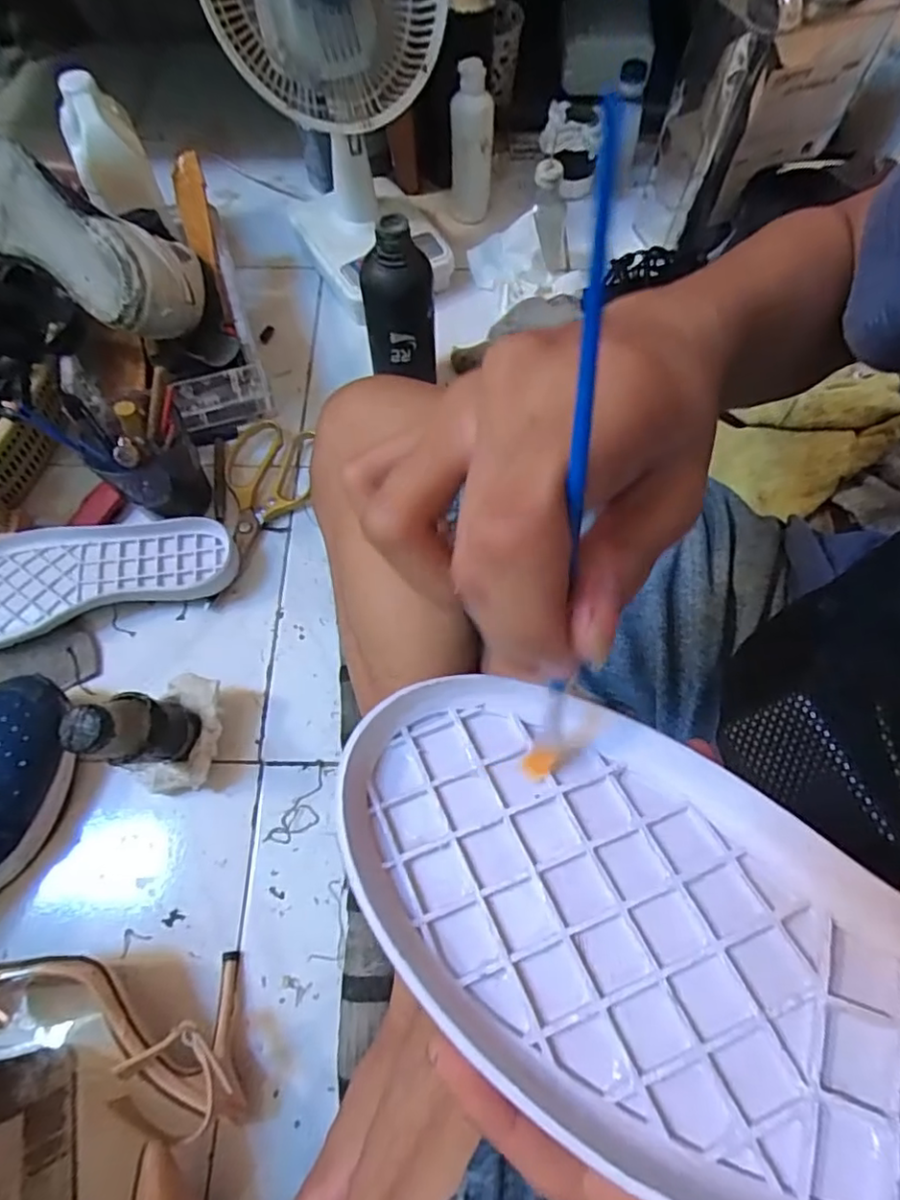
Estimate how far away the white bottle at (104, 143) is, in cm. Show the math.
Edges: (75, 69), (130, 212)
Real span ≈ 15.3 cm
Span in the image = sqrt((130 - 75)^2 + (212 - 69)^2) = 153 px
Focal length ≈ 600 px
Depth = focal length * real span / span in the image = 600 * 15.3 / 153 = 60.0 cm
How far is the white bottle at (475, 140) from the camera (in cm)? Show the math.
Edges: (472, 57), (472, 224)
Real span ≈ 19.3 cm
Span in the image = 224 - 57 = 167 px
Depth = focal length * real span / span in the image = 600 * 19.3 / 167 = 69.3 cm
